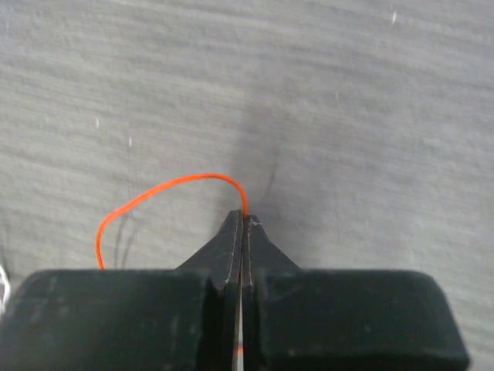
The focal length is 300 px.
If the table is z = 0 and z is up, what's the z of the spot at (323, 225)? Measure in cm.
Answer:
It's 0.0 cm up.
